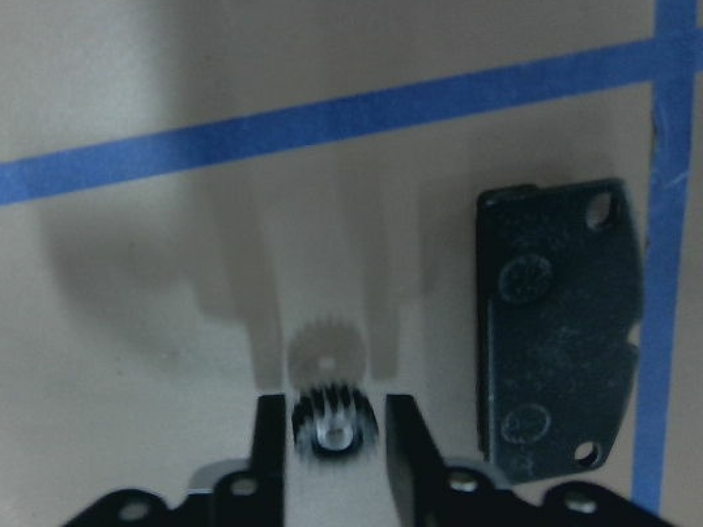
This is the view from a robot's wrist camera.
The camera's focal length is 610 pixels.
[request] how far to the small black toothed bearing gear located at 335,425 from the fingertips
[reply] 0.3 centimetres
